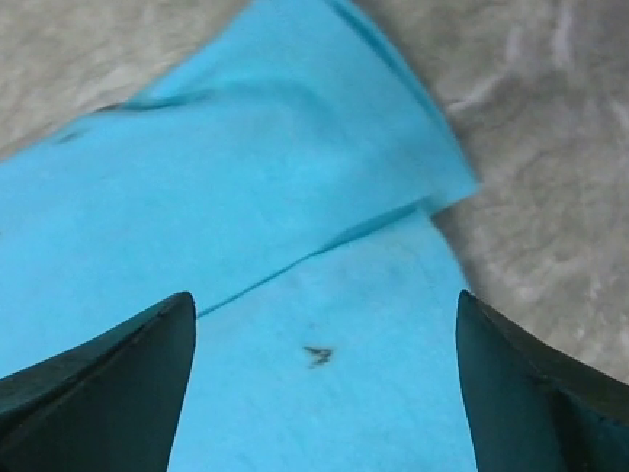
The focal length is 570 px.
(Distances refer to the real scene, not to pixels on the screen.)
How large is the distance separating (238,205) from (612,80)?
0.139m

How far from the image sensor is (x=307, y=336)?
0.237 meters

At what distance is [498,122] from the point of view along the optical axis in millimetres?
195

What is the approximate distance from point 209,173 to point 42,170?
6.7 cm

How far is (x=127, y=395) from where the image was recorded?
10.5 cm

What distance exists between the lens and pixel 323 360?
0.240m

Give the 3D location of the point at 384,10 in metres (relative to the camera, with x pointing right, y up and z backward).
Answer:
(0.023, 0.075, -0.188)

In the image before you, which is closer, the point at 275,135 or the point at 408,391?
the point at 275,135

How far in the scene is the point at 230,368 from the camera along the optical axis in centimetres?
24.7

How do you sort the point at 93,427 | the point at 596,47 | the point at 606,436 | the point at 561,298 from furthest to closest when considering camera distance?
the point at 561,298
the point at 596,47
the point at 93,427
the point at 606,436

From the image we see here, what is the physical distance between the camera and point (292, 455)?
10.23 inches

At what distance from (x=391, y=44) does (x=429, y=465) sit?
17.9cm

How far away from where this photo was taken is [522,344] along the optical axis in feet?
0.338

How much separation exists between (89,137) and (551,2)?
6.68 inches

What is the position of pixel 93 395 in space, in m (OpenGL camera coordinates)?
(-0.035, -0.025, -0.091)

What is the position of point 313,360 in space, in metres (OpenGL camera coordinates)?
(0.000, -0.053, -0.240)

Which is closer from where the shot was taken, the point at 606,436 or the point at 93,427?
the point at 606,436

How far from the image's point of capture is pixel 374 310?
0.228 meters

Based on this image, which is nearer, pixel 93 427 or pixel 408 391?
pixel 93 427

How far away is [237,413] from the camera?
256mm

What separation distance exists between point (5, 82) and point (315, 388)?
171mm

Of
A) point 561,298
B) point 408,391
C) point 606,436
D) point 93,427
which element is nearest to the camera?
point 606,436
